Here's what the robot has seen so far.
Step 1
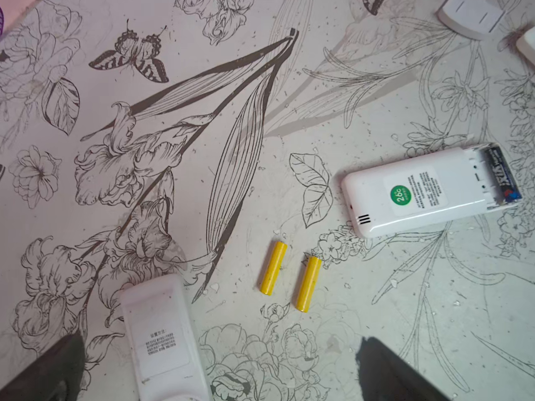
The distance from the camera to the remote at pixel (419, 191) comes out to 10.0 inches.
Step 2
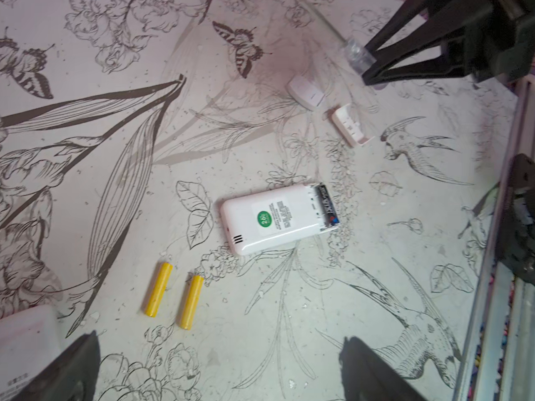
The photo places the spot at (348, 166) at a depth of 14.9 inches.
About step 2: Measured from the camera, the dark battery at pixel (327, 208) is 12.8 inches away.
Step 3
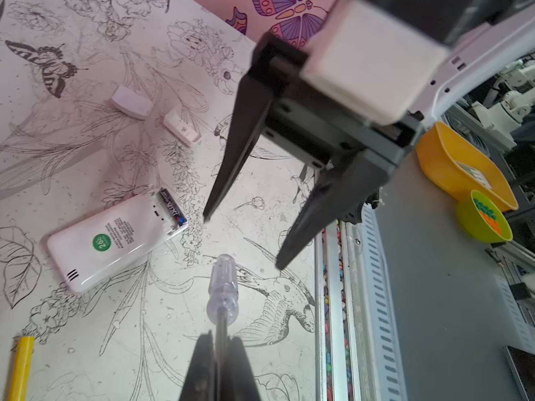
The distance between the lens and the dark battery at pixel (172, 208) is 11.7 inches.
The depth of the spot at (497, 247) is 29.5 inches.
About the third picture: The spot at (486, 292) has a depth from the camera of 24.8 inches.
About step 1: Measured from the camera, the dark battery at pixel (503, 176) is 10.3 inches away.
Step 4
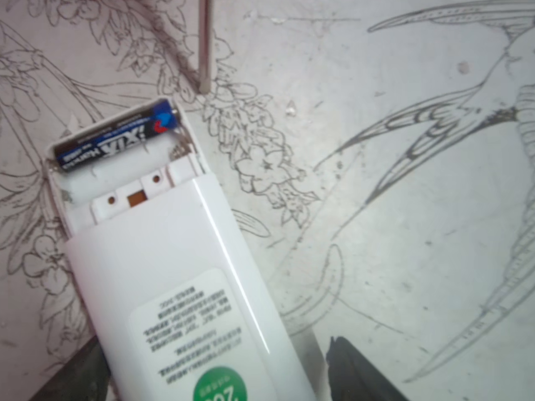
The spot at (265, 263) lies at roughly 4.2 inches from the camera.
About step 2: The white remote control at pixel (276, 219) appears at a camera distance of 11.4 inches.
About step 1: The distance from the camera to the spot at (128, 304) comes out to 8.8 inches.
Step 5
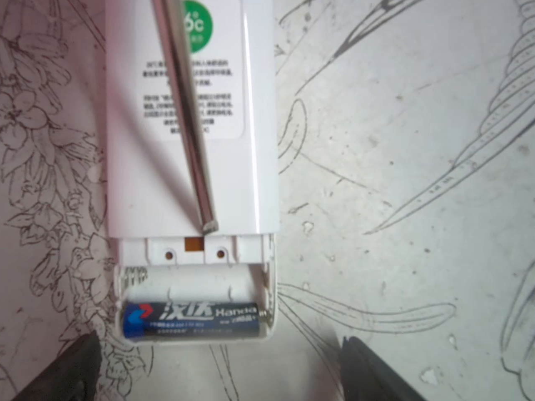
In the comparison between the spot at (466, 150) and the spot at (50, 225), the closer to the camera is the spot at (50, 225).
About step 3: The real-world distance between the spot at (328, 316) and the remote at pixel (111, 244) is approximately 10.8 inches.
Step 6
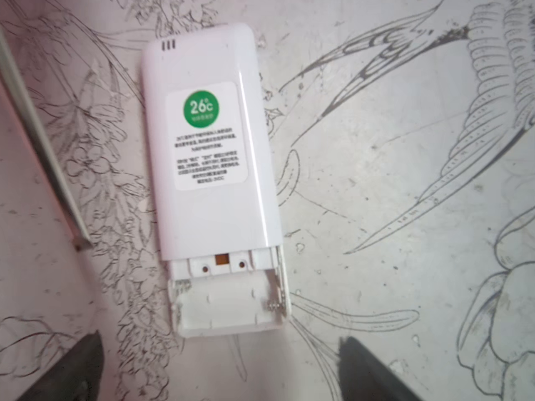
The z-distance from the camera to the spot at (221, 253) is 4.7 inches.
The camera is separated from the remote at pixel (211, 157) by 4.7 inches.
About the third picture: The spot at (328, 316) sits 14.8 inches from the camera.
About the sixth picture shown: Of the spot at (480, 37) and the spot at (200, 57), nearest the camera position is the spot at (200, 57).
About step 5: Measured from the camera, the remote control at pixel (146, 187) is 3.2 inches away.
